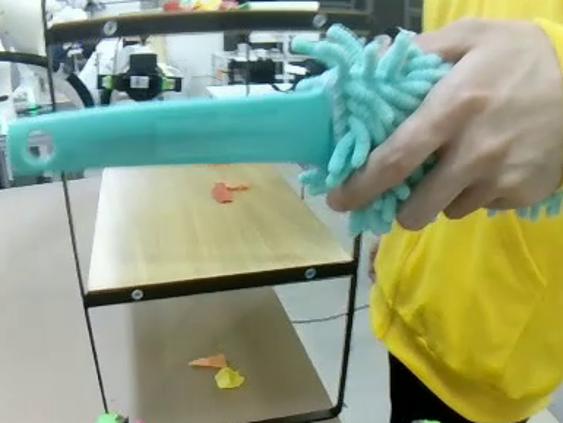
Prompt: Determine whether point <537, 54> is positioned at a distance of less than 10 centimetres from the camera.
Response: nope

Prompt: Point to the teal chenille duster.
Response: <211, 130>

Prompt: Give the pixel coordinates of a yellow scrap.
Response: <227, 378>

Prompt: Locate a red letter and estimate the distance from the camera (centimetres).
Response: I can't find the red letter in this picture.

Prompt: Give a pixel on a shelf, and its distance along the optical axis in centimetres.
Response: <211, 251>, 39 centimetres

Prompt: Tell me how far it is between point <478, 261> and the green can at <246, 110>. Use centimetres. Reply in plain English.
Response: I can't find the green can in this picture.

